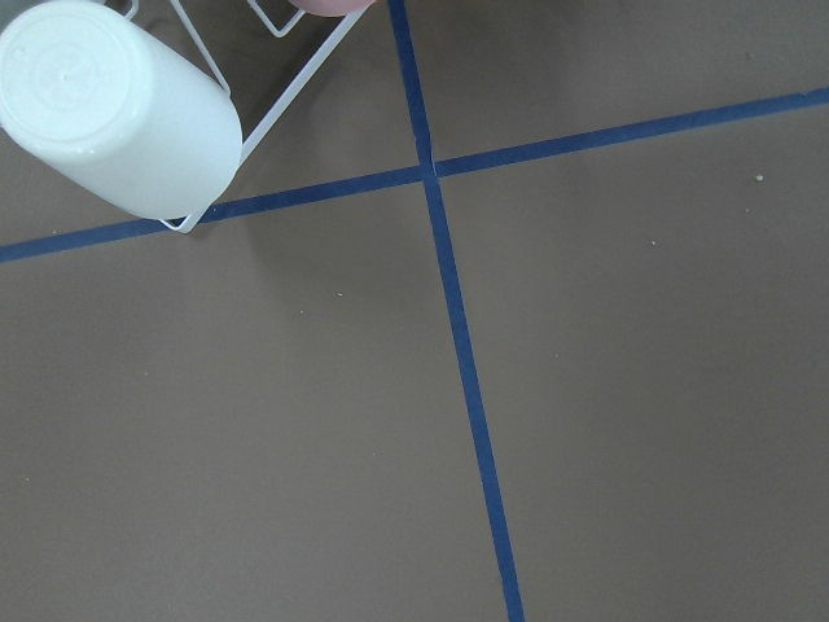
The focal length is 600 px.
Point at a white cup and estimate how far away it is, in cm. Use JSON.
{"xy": [101, 103], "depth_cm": 20.2}
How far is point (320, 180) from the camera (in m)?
0.36
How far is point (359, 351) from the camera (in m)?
0.36
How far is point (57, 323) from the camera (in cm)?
36.4
